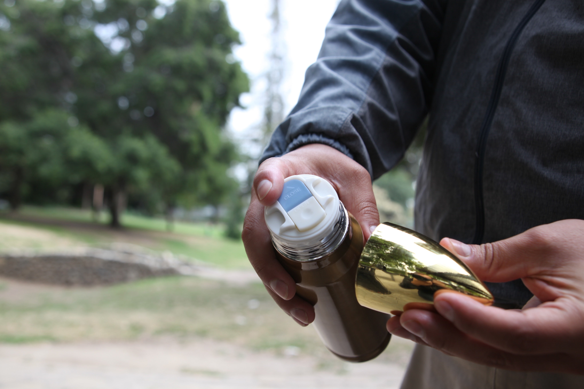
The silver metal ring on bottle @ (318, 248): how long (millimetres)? 49
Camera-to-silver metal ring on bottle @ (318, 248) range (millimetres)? 341
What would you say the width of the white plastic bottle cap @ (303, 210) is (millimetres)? 46
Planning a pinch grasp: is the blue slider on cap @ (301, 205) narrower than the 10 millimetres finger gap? nope
